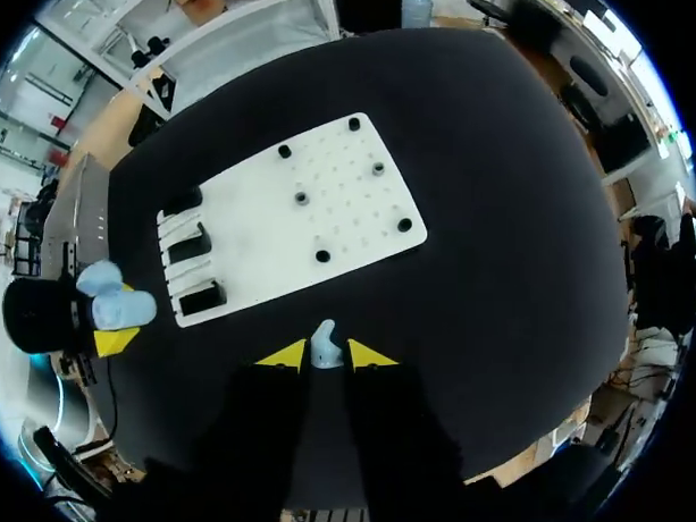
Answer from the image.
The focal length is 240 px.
Checking: how far is the point at (499,369) from my camera right now?
[a] 20.6 cm
[b] 40.6 cm
[c] 10.4 cm
=> [a]
Give an estimate of the distance between the point at (335,185) and the point at (499,369).
[a] 40.1 cm
[b] 26.4 cm
=> [b]
Give me the range from the camera to the point at (412,165).
[a] 23.1 cm
[b] 15.7 cm
[c] 33.9 cm
=> [a]
What's the depth of the point at (196,120) in this frame?
[a] 17.0 cm
[b] 40.2 cm
[c] 26.1 cm
[d] 61.8 cm
=> [c]
